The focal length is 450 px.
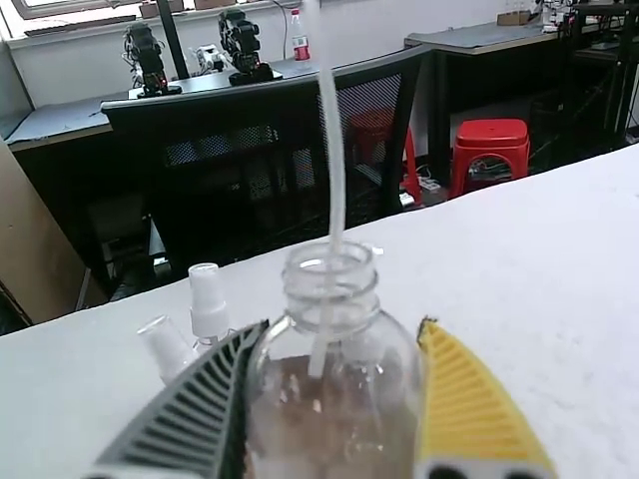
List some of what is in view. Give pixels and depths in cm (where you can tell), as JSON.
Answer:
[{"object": "red stool", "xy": [489, 149], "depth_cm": 158.9}, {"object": "clear bottle", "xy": [329, 300]}]

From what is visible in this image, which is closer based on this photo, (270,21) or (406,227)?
(406,227)

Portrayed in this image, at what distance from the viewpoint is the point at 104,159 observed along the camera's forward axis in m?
1.49

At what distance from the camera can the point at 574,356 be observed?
1.116ft

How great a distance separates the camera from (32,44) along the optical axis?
1718 millimetres

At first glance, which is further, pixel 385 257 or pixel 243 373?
pixel 385 257

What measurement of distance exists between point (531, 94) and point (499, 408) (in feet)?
7.63

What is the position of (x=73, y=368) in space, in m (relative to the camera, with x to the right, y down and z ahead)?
(-0.191, 0.106, 0.365)

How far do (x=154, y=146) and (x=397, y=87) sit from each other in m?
0.35

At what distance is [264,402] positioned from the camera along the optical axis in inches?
3.80

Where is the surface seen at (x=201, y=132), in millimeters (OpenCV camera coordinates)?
(-149, -141, 612)

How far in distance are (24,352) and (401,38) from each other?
6.840 feet

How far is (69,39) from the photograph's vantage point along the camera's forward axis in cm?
175.2

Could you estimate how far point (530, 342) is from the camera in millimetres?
353

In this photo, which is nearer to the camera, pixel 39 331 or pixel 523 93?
pixel 39 331

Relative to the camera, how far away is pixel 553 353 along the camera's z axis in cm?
34.4

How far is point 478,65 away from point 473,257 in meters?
1.76

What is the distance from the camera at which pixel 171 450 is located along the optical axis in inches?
3.12
